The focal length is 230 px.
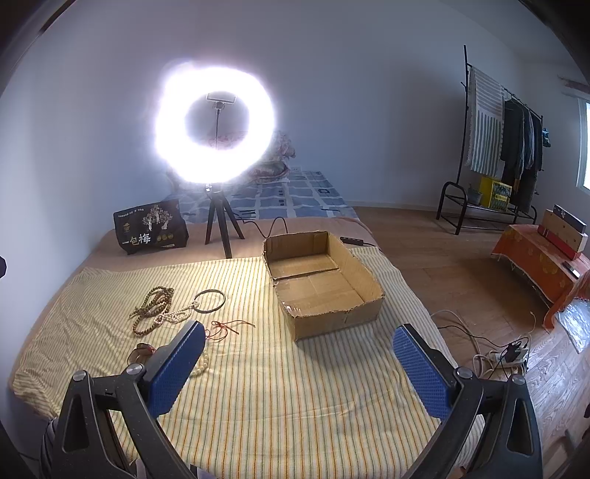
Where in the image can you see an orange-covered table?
(546, 258)

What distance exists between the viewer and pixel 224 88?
0.400 meters

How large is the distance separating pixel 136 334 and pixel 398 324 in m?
0.499

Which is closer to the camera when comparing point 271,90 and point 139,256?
point 139,256

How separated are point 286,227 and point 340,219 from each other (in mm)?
212

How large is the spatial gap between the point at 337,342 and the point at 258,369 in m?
0.137

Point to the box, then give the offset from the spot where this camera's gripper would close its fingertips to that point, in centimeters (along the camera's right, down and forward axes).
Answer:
(321, 280), offset (5.4, 1.7, 36.4)

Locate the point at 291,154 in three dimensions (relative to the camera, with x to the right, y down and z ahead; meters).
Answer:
(-0.030, -0.603, 1.251)

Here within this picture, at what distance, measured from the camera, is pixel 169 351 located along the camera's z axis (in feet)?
0.249

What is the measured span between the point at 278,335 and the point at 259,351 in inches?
1.80

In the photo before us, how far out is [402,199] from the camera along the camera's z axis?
1939 mm

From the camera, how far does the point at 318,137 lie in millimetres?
1630

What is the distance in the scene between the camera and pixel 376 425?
22.7cm

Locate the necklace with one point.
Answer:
(153, 310)

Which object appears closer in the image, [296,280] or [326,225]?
[296,280]

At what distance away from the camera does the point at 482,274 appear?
1055mm

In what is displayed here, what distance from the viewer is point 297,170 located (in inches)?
68.90

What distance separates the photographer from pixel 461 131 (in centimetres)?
153.2

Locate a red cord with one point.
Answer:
[225,328]

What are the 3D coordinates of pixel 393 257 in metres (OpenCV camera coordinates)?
(0.563, 0.010, 1.231)

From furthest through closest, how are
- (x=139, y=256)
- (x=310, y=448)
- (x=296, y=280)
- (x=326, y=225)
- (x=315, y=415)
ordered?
(x=326, y=225)
(x=139, y=256)
(x=296, y=280)
(x=315, y=415)
(x=310, y=448)

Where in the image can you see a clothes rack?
(494, 147)
